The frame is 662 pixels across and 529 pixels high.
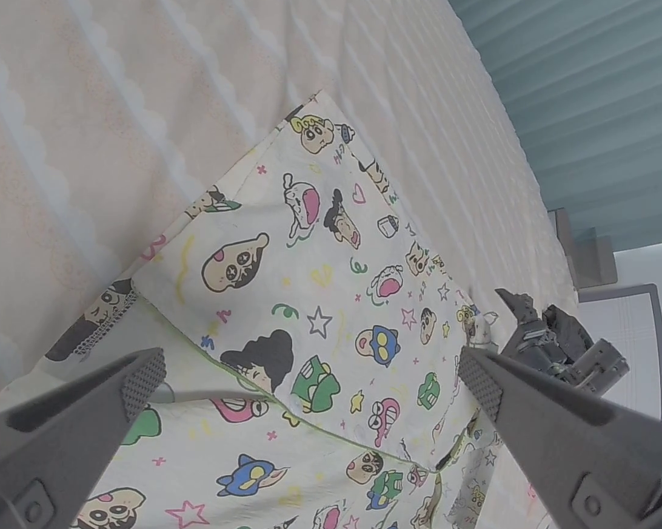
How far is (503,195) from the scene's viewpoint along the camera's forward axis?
0.727 metres

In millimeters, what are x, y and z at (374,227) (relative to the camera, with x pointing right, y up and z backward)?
(46, 38, -328)

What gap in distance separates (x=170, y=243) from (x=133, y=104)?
0.100 metres

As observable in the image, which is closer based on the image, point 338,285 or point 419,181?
point 338,285

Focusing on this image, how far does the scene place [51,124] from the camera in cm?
13.3

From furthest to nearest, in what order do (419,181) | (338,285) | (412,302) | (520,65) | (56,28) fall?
(520,65)
(419,181)
(412,302)
(338,285)
(56,28)

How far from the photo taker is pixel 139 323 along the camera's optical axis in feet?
0.543

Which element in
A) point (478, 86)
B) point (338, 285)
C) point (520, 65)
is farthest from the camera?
point (520, 65)

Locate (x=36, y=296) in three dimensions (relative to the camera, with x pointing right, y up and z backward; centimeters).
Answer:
(-15.6, -2.5, -12.9)

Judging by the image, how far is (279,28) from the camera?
0.850 ft

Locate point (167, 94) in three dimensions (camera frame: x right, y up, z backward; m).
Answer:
(-0.119, 0.119, -0.186)

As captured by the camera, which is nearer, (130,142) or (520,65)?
(130,142)

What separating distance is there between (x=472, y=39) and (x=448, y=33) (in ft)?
1.853

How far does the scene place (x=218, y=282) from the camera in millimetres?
195

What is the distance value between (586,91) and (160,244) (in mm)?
1608

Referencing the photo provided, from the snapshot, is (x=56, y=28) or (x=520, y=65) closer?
(x=56, y=28)

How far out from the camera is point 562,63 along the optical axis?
951 mm

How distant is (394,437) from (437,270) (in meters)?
0.214

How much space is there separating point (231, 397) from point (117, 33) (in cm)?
27.1

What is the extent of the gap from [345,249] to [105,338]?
0.670 ft

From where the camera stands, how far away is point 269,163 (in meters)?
0.240

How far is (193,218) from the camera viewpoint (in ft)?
0.643

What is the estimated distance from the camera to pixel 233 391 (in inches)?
7.88
